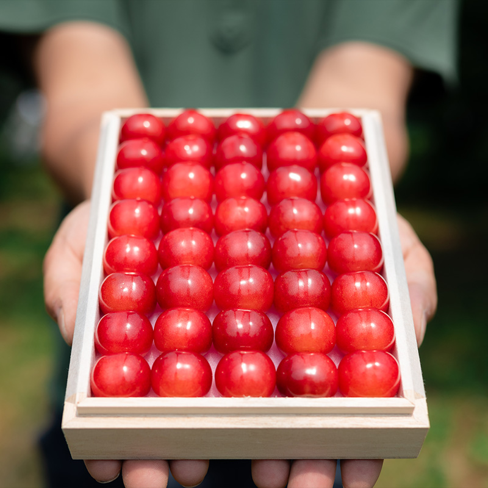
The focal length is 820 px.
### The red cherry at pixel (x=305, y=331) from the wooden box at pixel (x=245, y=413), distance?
Roughly 4.9 cm.

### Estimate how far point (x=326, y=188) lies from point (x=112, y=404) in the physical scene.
Roughly 16.6 cm.

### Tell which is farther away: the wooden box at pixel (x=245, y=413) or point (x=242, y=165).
Point (x=242, y=165).

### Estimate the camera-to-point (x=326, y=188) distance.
Roughly 43.6 cm.

